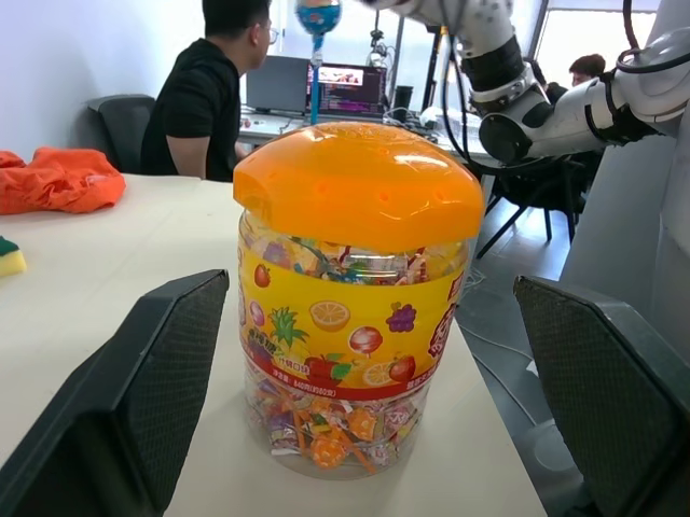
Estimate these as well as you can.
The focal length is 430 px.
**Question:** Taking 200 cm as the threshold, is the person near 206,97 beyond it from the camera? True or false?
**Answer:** False

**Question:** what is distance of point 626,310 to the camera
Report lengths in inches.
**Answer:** 2.8 in

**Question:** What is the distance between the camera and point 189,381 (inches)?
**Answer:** 3.0 in

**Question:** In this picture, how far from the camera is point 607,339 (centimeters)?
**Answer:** 6.8 cm

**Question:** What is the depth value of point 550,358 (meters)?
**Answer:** 0.088 m

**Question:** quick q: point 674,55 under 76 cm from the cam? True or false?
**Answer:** True

